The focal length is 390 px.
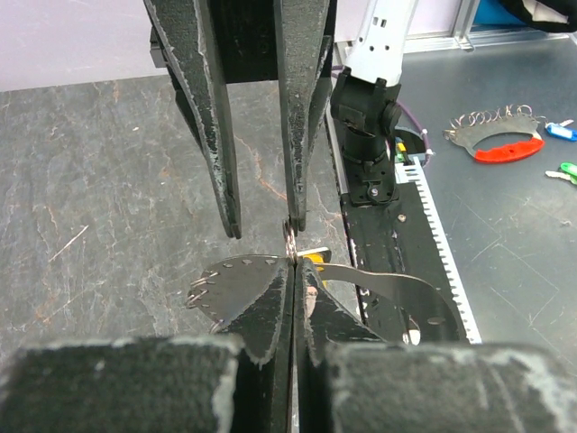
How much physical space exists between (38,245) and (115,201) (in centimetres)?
11.9

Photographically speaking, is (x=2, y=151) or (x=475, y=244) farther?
(x=2, y=151)

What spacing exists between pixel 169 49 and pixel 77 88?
2.508ft

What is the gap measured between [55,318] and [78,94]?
454 mm

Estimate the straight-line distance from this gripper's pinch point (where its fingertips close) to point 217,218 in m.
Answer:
0.428

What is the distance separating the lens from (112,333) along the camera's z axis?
477 mm

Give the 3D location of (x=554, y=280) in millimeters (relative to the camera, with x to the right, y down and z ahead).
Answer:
(332, 80, 471)

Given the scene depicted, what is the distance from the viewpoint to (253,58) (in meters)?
0.167

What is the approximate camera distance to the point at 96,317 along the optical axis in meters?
0.491

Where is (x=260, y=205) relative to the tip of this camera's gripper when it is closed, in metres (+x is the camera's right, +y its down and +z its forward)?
(-0.044, -0.035, 0.422)

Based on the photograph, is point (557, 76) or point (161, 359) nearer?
point (161, 359)

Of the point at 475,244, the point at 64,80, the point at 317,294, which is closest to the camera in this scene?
the point at 317,294

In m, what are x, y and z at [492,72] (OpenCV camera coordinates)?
(0.376, -0.265, 0.703)

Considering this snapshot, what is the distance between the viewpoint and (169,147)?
2.139ft

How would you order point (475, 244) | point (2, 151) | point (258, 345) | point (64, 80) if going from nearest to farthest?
point (258, 345), point (475, 244), point (2, 151), point (64, 80)

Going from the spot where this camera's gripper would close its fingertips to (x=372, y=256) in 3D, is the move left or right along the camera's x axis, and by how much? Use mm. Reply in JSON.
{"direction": "right", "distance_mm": 109}

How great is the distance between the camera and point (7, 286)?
1.722 ft

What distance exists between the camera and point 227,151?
5.06 inches

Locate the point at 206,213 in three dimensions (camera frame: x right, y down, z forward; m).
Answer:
(-0.118, -0.005, 0.570)

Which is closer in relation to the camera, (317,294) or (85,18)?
(317,294)

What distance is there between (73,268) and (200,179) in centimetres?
21.3

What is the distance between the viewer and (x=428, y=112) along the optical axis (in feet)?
2.148

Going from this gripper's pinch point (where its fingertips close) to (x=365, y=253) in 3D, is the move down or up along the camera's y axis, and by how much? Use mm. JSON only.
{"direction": "down", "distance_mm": 30}

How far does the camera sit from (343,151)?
59.7cm

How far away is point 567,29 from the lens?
69.1cm

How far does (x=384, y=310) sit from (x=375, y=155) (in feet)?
0.739

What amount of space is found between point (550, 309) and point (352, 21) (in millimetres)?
616
